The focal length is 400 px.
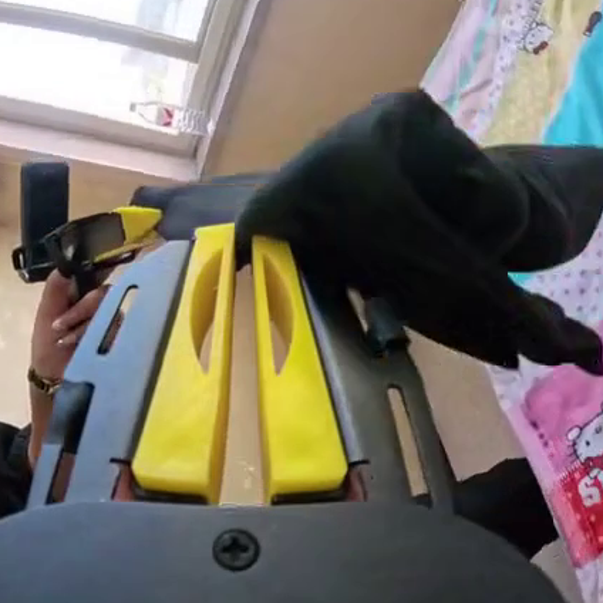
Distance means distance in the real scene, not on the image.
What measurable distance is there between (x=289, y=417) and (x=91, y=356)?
0.043 m

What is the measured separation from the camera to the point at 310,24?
0.847 meters

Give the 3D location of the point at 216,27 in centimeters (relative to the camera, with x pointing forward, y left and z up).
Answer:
(88.1, 20.9, 73.7)

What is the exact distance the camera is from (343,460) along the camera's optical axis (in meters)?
0.067

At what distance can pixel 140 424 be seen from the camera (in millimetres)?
67

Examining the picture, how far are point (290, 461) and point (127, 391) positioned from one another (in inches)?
1.31

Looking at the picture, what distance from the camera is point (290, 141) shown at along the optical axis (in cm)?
108.9

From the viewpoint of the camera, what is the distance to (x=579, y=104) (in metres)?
0.382

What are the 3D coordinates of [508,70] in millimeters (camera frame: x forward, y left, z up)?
(476, -317, 318)

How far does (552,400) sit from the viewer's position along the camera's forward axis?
38.0 cm

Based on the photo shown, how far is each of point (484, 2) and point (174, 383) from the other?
0.739 meters

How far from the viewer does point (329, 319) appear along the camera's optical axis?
91 millimetres

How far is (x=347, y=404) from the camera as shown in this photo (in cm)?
7.5

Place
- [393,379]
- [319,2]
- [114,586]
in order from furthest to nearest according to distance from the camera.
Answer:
1. [319,2]
2. [393,379]
3. [114,586]

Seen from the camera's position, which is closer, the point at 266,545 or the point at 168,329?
the point at 266,545

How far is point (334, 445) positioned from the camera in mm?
69

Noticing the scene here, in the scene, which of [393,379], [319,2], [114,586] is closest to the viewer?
[114,586]

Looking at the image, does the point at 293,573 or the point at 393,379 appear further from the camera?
the point at 393,379

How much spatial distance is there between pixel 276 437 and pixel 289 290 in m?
0.038

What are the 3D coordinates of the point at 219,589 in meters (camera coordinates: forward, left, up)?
(0.044, 0.009, -0.038)

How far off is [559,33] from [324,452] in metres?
0.607

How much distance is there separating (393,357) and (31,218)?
330 mm
